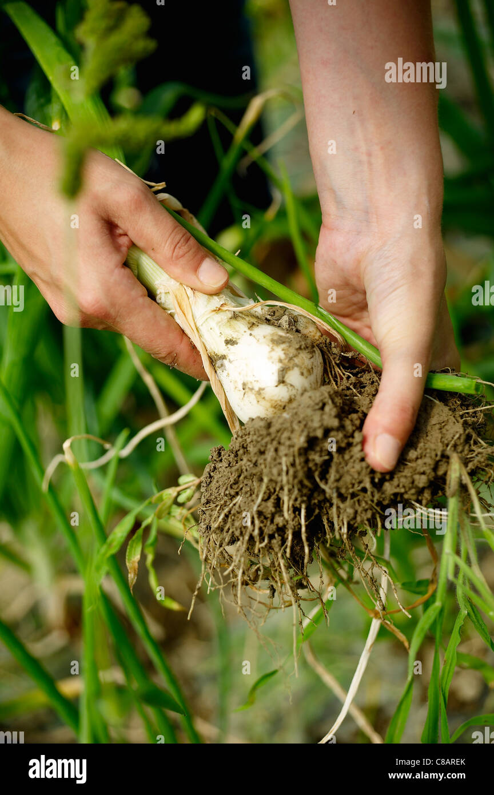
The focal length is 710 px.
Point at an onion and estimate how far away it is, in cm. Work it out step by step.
Position in the image: (240, 341)
Endpoints: (127, 257), (313, 389)
Apparent size = √((313 - 127)² + (389 - 257)²) = 228 px
Physical size ≈ 9.5 cm
Depth = focal length · physical size / apparent size = 710 · 9.5 / 228 = 29.6 cm
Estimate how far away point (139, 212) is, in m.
0.30
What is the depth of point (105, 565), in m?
0.29
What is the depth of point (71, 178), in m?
0.16
